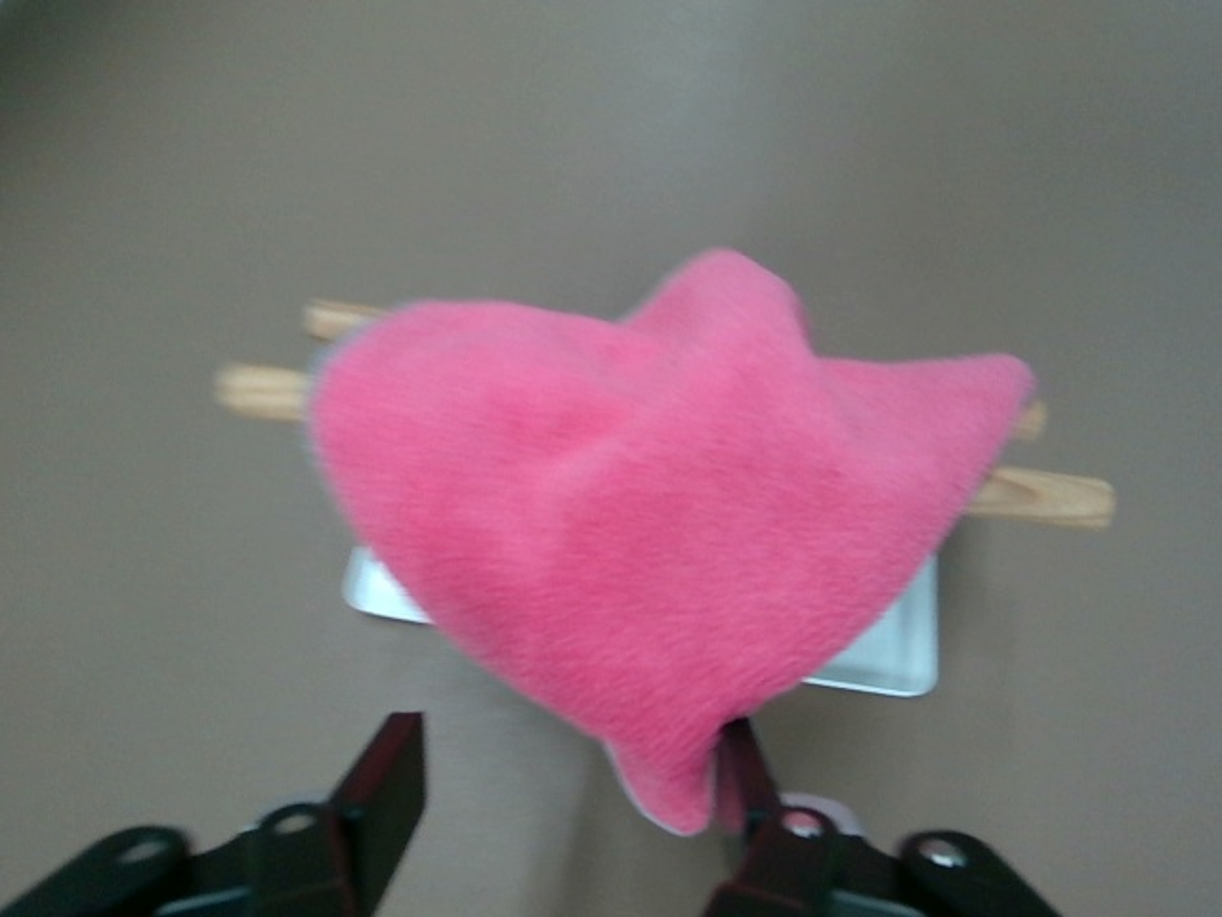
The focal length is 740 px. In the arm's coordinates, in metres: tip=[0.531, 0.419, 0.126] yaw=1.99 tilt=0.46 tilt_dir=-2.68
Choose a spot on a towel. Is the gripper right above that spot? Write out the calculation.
Towel: pixel (650, 499)
Spot straight below the gripper: (600, 748)
Error right in the picture ≈ 0.019 m
Error up in the picture ≈ 0.047 m
Picture right, in the arm's axes = (cos(yaw), sin(yaw)) = (cos(1.99), sin(1.99)) = (-0.407, 0.913)
Picture up, in the arm's axes = (-sin(yaw), cos(yaw)) = (-0.913, -0.407)
Move = error right × picture right + error up × picture up = 0.019 × (-0.407, 0.913) + 0.047 × (-0.913, -0.407) = (-0.051, -0.002) m
Goal = tip + move = (0.531, 0.419) + (-0.051, -0.002) = (0.480, 0.417) m
Length of the move = √((-0.051)² + (-0.002)²) = 0.051 m
Lined up (within 0.02 m)? 0.051 ≥ 0.02, so no
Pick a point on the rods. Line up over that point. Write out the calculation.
Rods: pixel (1043, 503)
Spot straight below the gripper: (600, 748)
Error right in the picture ≈ 0.121 m
Error up in the picture ≈ 0.056 m
Picture right, in the arm's axes = (cos(yaw), sin(yaw)) = (cos(1.99), sin(1.99)) = (-0.407, 0.913)
Picture up, in the arm's axes = (-sin(yaw), cos(yaw)) = (-0.913, -0.407)
Move = error right × picture right + error up × picture up = 0.121 × (-0.407, 0.913) + 0.056 × (-0.913, -0.407) = (-0.100, 0.088) m
Goal = tip + move = (0.531, 0.419) + (-0.100, 0.088) = (0.431, 0.507) m
Length of the move = √((-0.100)² + 0.088²) = 0.133 m
Already lined up (within 0.02 m)? 0.133 ≥ 0.02, so no
